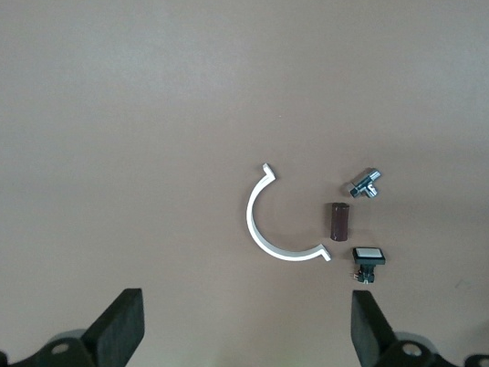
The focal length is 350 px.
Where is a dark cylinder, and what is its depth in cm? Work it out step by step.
Position in the image: (340, 209)
Edge pixels: (338, 240), (341, 203)
Span in the image = √((341 - 338)² + (240 - 203)²) = 37 px
True span ≈ 6.4 cm
Distance from the camera = focal length × true span / span in the image = 350 × 6.4 / 37 = 60.5 cm
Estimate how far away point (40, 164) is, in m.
0.622
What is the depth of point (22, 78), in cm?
59.0
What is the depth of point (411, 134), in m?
0.582
